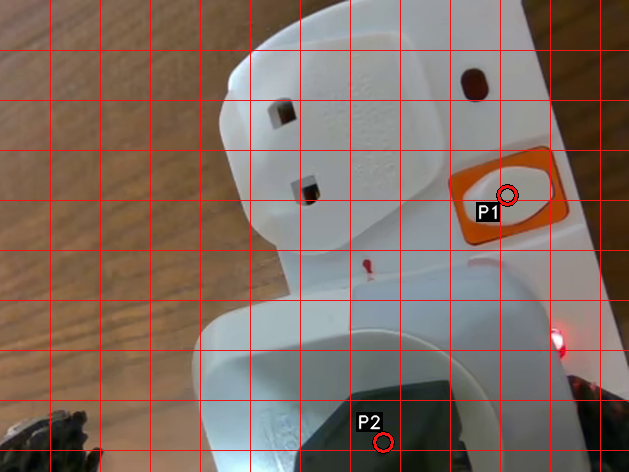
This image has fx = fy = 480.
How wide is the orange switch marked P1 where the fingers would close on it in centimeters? 2.1 cm
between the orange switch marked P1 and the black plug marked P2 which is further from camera the orange switch
